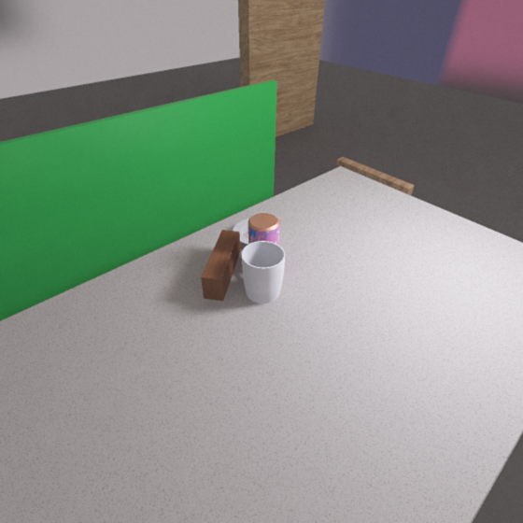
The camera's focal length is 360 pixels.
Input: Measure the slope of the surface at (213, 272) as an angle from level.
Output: approx. 0 degrees
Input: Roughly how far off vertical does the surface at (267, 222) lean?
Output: approx. 89 degrees
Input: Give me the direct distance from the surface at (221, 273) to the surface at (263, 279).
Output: approx. 9.0 centimetres
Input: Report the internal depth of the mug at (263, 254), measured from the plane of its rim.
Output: approx. 9.4 centimetres
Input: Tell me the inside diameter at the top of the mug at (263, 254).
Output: approx. 8.0 centimetres
